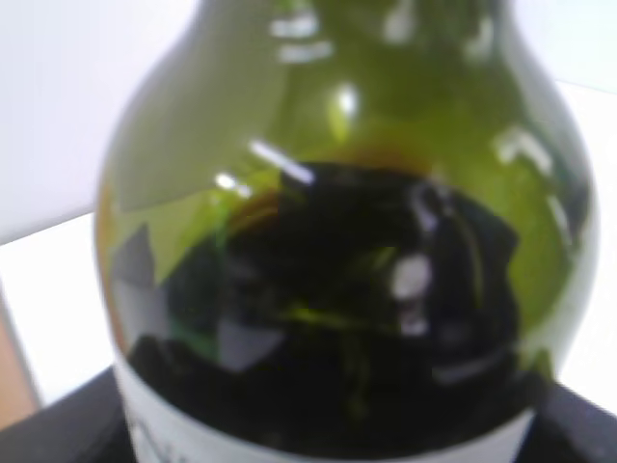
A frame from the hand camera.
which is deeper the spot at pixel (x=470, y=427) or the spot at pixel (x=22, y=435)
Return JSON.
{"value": "spot at pixel (x=470, y=427)"}

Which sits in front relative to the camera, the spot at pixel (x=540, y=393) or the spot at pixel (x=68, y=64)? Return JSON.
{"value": "spot at pixel (x=540, y=393)"}

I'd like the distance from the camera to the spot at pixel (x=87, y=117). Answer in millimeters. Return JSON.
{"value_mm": 297}

